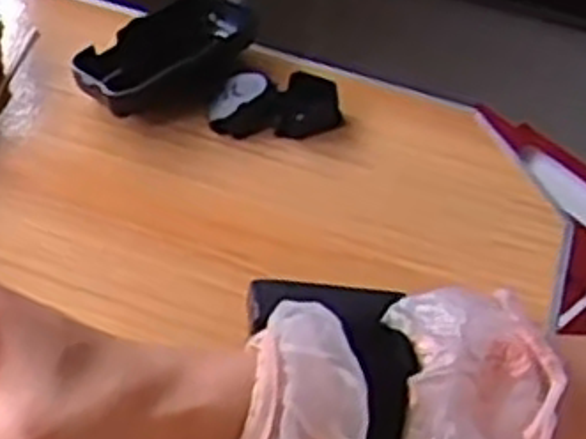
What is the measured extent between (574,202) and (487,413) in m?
0.604

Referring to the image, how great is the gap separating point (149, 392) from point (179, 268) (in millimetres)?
155

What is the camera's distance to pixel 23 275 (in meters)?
0.505

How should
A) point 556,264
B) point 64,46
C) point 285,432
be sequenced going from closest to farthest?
1. point 285,432
2. point 556,264
3. point 64,46

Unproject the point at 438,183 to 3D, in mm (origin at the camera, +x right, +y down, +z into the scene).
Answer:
(77, -19, 579)

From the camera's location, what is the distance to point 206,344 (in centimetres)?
49.6

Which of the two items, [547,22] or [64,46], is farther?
[547,22]

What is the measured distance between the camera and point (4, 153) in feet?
1.809

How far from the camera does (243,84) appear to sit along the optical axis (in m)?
0.578

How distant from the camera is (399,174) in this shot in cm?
57.5

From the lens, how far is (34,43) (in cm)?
60.3

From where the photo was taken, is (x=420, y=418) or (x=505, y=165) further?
(x=505, y=165)

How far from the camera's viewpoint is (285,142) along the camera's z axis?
583 millimetres

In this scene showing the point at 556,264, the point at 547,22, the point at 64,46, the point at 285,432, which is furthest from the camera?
the point at 547,22

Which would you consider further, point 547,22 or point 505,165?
point 547,22

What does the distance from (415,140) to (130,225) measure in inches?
6.62

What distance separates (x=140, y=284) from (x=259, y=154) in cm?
10.6

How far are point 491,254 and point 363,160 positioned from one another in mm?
84

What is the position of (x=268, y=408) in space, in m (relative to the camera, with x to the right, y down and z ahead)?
(-0.009, 0.067, 0.384)

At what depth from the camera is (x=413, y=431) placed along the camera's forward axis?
40.5cm

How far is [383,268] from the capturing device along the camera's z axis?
53.8cm

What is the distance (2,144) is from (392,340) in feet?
0.808

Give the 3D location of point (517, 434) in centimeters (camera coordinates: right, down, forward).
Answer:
(8.4, 8.1, 41.3)
